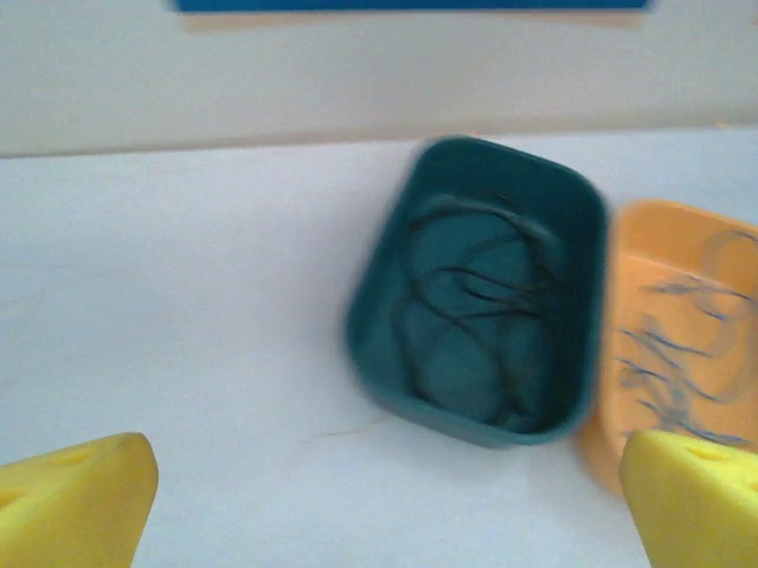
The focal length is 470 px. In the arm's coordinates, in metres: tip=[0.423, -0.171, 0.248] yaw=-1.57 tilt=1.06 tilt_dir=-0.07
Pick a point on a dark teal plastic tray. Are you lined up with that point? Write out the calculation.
Dark teal plastic tray: pixel (546, 352)
Where the gripper would land if lowered straight down: (342, 553)
Gap right in the picture ~ 0.152 m
Gap up in the picture ~ 0.137 m
Picture right, in the arm's axes = (cos(yaw), sin(yaw)) = (cos(-1.57), sin(-1.57)) = (0.001, -1.000)
Picture up, in the arm's axes = (-sin(yaw), cos(yaw)) = (1.000, 0.001)
Move = gap right * picture right + gap up * picture up = 0.152 * (0.001, -1.000) + 0.137 * (1.000, 0.001) = (0.137, -0.152) m
Goal = tip + move = (0.423, -0.171) + (0.137, -0.152) = (0.560, -0.323) m
Length of the move = sqrt(0.137**2 + (-0.152)**2) = 0.205 m
Lined up (within 0.02 m)? 0.205 >= 0.02, so no
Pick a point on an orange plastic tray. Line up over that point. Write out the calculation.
Orange plastic tray: pixel (682, 271)
Where the gripper would land if lowered straight down: (342, 553)
Gap right in the picture ~ 0.295 m
Gap up in the picture ~ 0.221 m
Picture right, in the arm's axes = (cos(yaw), sin(yaw)) = (cos(-1.57), sin(-1.57)) = (0.001, -1.000)
Picture up, in the arm's axes = (-sin(yaw), cos(yaw)) = (1.000, 0.001)
Move = gap right * picture right + gap up * picture up = 0.295 * (0.001, -1.000) + 0.221 * (1.000, 0.001) = (0.221, -0.295) m
Goal = tip + move = (0.423, -0.171) + (0.221, -0.295) = (0.644, -0.466) m
Length of the move = sqrt(0.221**2 + (-0.295)**2) = 0.369 m
Already lined up (within 0.02 m)? 0.369 >= 0.02, so no
